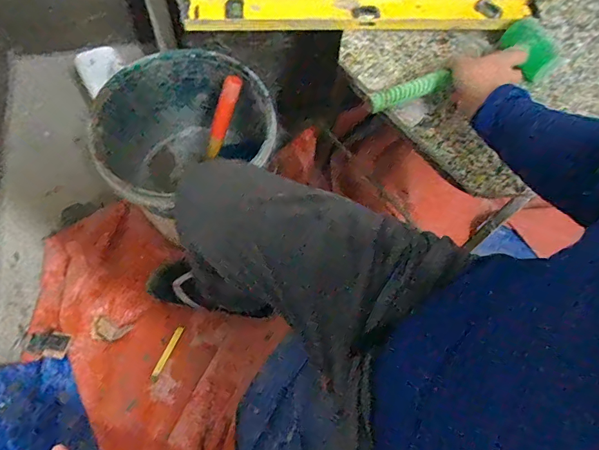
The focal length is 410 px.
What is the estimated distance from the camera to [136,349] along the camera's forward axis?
2.710 ft

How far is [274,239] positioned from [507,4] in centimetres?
58.3

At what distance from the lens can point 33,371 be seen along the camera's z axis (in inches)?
30.83

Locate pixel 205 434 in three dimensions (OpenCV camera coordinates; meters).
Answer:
(-0.175, 0.392, 0.774)

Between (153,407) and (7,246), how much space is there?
482mm

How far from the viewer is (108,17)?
3.560 ft

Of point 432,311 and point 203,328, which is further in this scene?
point 203,328

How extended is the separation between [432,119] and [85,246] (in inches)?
28.13

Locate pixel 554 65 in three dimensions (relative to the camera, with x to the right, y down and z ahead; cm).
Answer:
(42.2, -26.3, 68.4)

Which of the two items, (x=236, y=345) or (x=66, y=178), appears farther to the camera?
(x=66, y=178)

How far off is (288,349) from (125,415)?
1.071 feet

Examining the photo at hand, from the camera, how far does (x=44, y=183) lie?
39.75 inches

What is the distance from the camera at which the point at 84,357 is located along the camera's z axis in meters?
0.802

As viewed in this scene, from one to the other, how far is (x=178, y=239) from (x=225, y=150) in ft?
0.802

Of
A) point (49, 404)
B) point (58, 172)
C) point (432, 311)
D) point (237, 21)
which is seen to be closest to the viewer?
point (432, 311)

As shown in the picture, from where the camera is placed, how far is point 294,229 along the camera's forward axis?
0.791m

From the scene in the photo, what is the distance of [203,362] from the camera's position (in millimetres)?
828

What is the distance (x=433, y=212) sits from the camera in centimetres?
102.1

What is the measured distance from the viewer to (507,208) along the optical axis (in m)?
0.659

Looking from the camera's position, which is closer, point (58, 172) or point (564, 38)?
point (564, 38)

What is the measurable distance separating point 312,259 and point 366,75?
345 mm

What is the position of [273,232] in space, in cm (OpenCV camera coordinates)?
(-5.1, 1.5, 81.0)

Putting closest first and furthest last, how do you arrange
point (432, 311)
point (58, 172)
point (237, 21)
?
1. point (432, 311)
2. point (237, 21)
3. point (58, 172)
